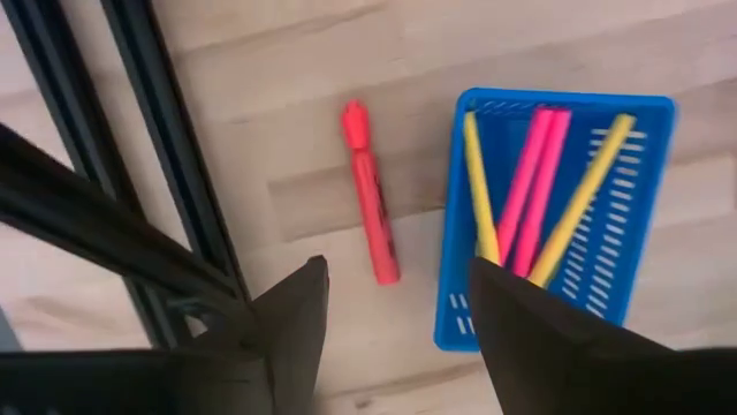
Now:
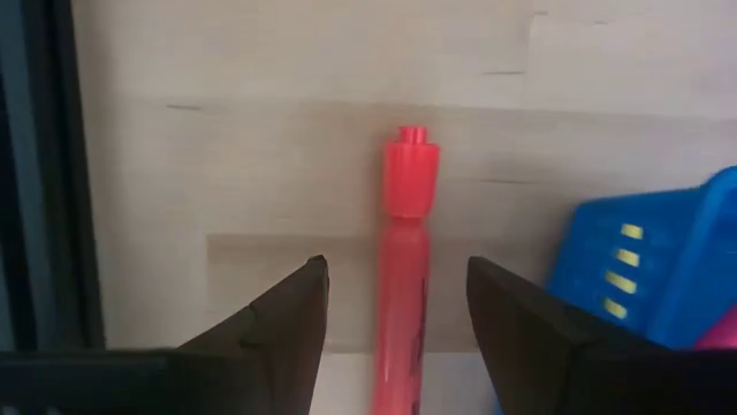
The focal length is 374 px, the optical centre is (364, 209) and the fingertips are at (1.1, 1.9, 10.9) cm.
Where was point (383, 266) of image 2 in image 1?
[355, 175]
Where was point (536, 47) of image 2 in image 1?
[409, 40]
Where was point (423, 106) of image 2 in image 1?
[356, 88]
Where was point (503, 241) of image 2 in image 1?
[422, 148]
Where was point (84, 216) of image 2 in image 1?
[211, 187]
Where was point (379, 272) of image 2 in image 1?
[355, 179]
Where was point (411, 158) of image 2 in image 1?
[352, 118]
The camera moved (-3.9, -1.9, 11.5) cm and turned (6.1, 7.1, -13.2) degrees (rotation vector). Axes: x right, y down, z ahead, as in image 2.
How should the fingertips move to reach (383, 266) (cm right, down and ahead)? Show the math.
Same point in image 1: (355, 175)
Lens distortion: small
Without the rotation = (355, 175) rotated by (-6.1, -7.1, 13.2) degrees = (312, 208)
Parallax in x = 312 - 383 = -71 px
Pixels from centre = 312 - 364 = -52 px
Depth = (focal length × move right - pixels from centre × move ahead) / parallax = (374 × (-3.9) - (-52) × 11.5) / (-71) = (-1458.6 - (-598)) / (-71) = -860.6 / (-71) = 12.1 cm
Right of the camera = (x - centre x) × depth / focal length = (383 - 364) × 12.1 / 374 = 0.6 cm
Down from the camera = (y - centre y) × depth / focal length = (266 - 209) × 12.1 / 374 = 1.8 cm
Offset = (right, down, depth) - fingertips = (0.6, 1.8, 12.1) - (1.1, 1.9, 10.9) = (-0.5, -0.1, 1.2) cm
If I closed now, would that point be between the fingertips? maybe
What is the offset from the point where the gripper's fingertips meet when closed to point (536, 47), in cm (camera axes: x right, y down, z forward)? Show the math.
Same point in image 1: (409, 40)
Lens distortion: small
Without the rotation = (409, 40) rotated by (-6.1, -7.1, 13.2) degrees = (393, 96)
Parallax in x = 393 - 536 = -143 px
Pixels from centre = 393 - 364 = 29 px
Depth = (focal length × move right - pixels from centre × move ahead) / parallax = (374 × (-3.9) - 29 × 11.5) / (-143) = (-1458.6 - 333.5) / (-143) = -1792.1 / (-143) = 12.5 cm
Right of the camera = (x - centre x) × depth / focal length = (536 - 364) × 12.5 / 374 = 5.7 cm
Down from the camera = (y - centre y) × depth / focal length = (47 - 209) × 12.5 / 374 = -5.4 cm
Offset = (right, down, depth) - fingertips = (5.7, -5.4, 12.5) - (1.1, 1.9, 10.9) = (4.6, -7.3, 1.6) cm
If I closed now, would that point be between the fingertips? no
